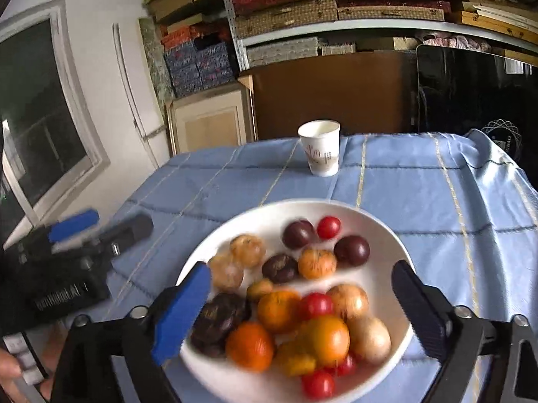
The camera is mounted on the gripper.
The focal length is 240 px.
Which is narrower in reality: the cherry tomato @ (328, 227) or the paper cup @ (320, 147)?
cherry tomato

Could you work out how the white plate @ (393, 243) must move to reach the dark plum @ (351, 250), in terms of the camera's left/right, up/down and forward/back? (in metres) A rough figure will do. Count right and up and forward as positive.
[-0.05, 0.00, 0.00]

Does the paper cup @ (320, 147) lie closer to the camera than the white plate @ (393, 243), or farther from it?
farther

Should the paper cup @ (320, 147) go down or up in the frame in order to reach the cherry tomato @ (328, 227)?
down

Check this for me: is the dark plum @ (351, 250) narrower than 0.02 m?
nope

